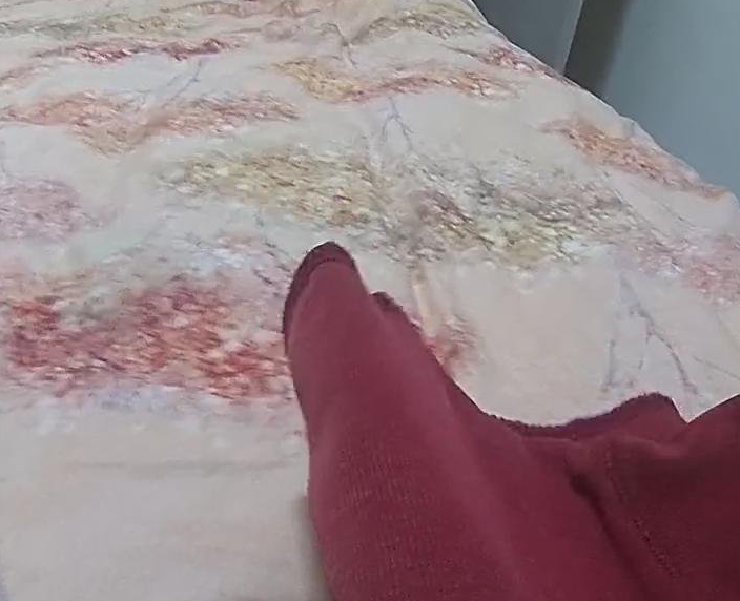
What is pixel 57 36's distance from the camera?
99.7cm

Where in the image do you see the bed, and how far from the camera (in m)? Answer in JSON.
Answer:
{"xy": [17, 269], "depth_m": 0.419}

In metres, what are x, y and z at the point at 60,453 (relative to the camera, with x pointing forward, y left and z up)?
(0.301, 0.128, -0.058)

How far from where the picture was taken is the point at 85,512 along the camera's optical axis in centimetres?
27.3

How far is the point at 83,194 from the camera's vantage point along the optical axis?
51.1cm

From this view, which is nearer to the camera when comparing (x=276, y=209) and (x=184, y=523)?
(x=184, y=523)

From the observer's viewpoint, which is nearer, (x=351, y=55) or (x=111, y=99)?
(x=111, y=99)

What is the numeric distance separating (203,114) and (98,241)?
0.879 feet

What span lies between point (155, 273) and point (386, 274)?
0.13 metres

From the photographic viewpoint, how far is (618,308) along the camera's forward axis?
46.7 cm

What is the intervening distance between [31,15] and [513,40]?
1.69m

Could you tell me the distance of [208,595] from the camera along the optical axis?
0.24m

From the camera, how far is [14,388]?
333 mm

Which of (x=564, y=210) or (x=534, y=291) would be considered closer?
(x=534, y=291)

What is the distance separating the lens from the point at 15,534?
0.850ft

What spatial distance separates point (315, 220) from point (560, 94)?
1.612ft

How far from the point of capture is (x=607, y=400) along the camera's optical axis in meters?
0.38

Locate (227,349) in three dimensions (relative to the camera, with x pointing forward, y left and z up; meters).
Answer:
(0.370, 0.068, -0.022)
